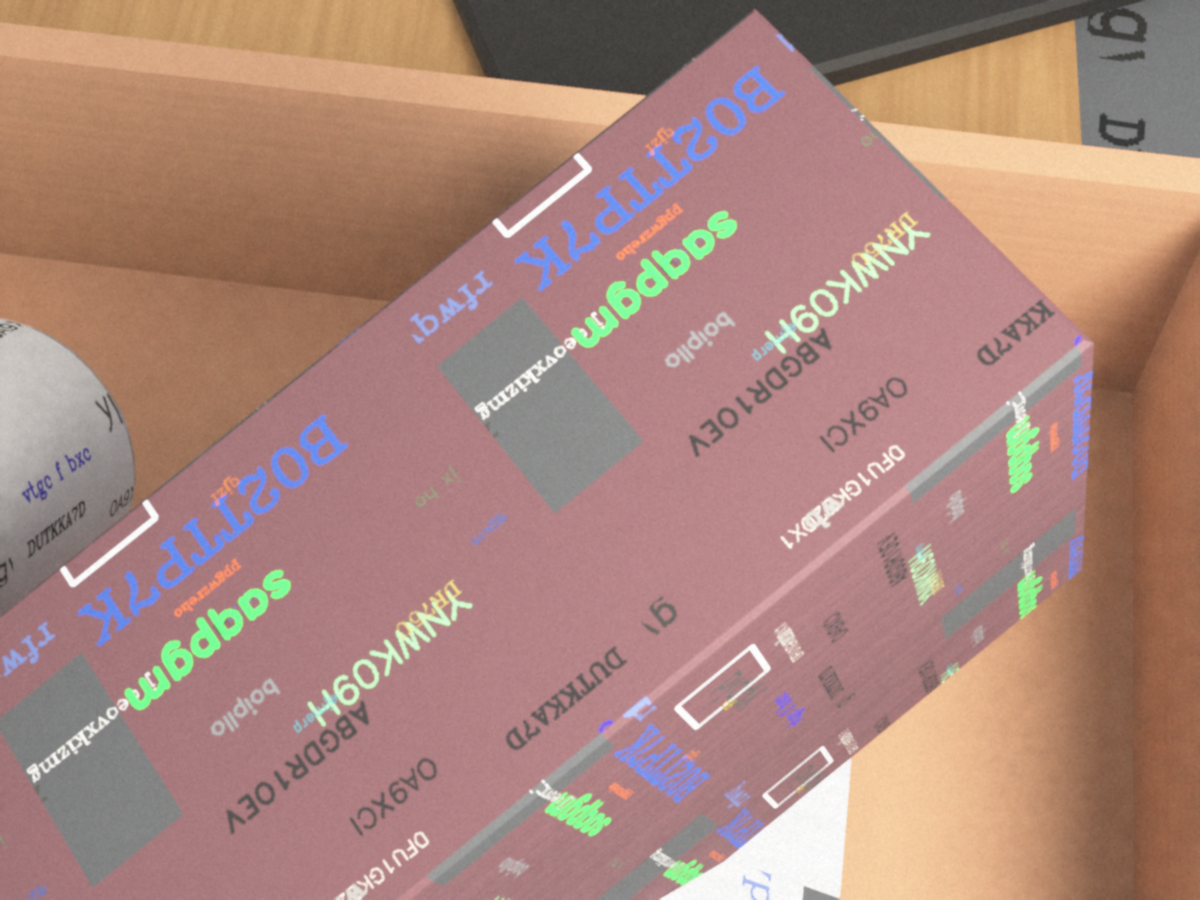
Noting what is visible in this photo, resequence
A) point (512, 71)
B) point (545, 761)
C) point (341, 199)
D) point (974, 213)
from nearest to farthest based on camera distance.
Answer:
point (545, 761)
point (974, 213)
point (341, 199)
point (512, 71)

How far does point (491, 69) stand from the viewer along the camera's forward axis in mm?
463

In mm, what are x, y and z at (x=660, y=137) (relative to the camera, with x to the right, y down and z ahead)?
(7, -38, 222)

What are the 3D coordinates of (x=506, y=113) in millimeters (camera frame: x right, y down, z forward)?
(-19, -68, 369)

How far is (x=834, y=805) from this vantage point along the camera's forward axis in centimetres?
30.4

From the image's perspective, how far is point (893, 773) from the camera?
37.2cm

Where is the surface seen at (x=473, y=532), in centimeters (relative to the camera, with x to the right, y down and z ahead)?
(-1.5, 1.0, 21.1)

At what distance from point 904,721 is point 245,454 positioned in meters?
0.198

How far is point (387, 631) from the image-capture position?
209mm

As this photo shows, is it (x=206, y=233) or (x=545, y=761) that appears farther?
(x=206, y=233)

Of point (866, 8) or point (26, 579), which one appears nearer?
point (26, 579)

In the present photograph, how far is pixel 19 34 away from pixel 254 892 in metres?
0.238

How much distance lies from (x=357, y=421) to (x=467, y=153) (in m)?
0.173

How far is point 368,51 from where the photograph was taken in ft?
1.566

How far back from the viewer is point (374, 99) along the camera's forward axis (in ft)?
1.217

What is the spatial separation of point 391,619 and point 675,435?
0.039 m

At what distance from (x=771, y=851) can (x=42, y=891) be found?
4.96 inches

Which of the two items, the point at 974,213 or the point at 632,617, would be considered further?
the point at 974,213

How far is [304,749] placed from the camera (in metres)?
0.207

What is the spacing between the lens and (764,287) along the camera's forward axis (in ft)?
0.697

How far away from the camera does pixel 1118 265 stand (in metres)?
0.381

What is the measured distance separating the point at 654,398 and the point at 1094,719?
0.666 ft

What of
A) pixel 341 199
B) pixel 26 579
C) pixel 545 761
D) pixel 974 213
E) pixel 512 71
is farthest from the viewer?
pixel 512 71
